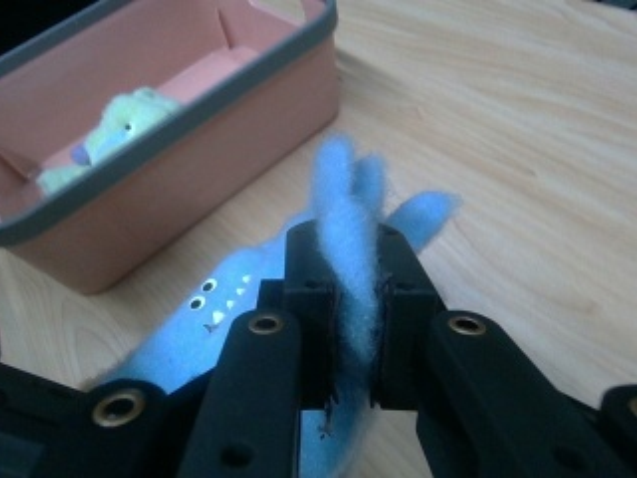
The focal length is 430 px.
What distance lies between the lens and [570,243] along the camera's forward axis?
0.252 metres

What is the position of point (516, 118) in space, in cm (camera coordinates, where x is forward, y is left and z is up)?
(31.4, -14.0, 8.6)

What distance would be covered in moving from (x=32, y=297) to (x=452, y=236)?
288 mm

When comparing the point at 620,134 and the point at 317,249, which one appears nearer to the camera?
the point at 317,249

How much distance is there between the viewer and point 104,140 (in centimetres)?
30.7

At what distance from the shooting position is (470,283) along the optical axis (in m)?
0.248

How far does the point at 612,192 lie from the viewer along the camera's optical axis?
266 millimetres

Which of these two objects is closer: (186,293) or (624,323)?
(624,323)

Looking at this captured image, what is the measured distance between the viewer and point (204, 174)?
282mm

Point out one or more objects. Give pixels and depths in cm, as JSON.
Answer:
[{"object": "blue glove", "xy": [355, 239], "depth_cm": 9.2}, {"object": "bin", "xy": [176, 120], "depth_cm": 23.8}]

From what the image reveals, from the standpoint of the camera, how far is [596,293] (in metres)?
0.233

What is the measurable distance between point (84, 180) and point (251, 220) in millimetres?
111

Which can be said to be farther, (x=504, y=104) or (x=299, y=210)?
(x=504, y=104)

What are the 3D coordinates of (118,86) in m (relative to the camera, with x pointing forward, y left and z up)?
(0.384, 0.183, 0.139)

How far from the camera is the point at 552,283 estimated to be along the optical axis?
0.240m

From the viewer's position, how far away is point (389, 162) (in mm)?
310

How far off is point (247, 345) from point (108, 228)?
0.730 ft

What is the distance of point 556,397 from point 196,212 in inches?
10.66
